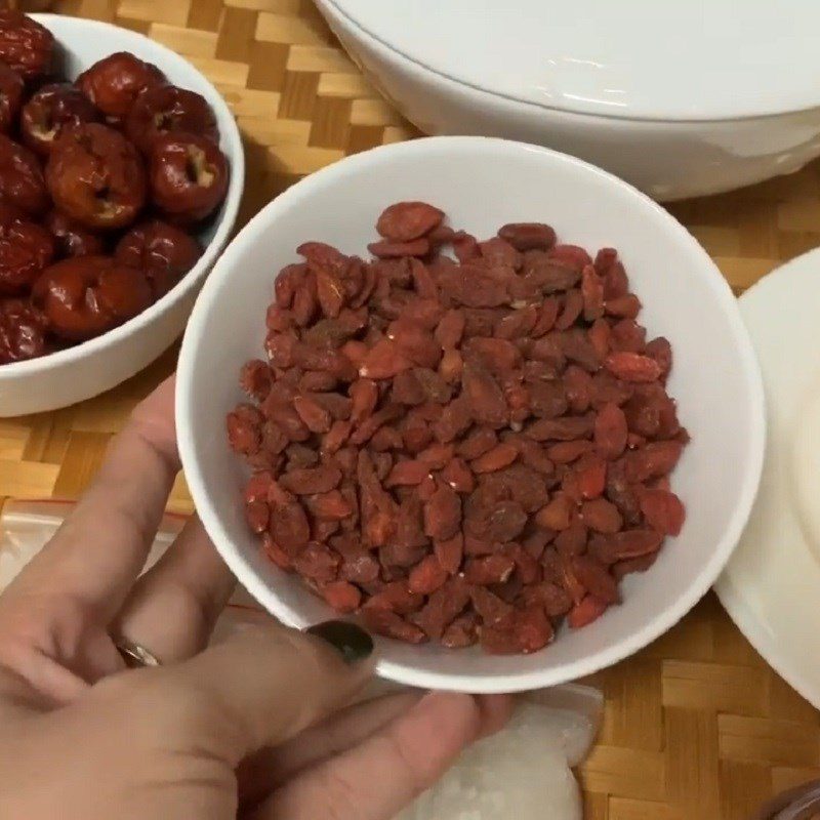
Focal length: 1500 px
the white ceramic bowl at column 480, row 211 how wide
(Unit: cm) Roughly is fine.
=> 11 cm
Looking at this photo, what's the depth of the white ceramic bowl at column 480, row 211, in cm? Roughly is fine.
=> 33 cm
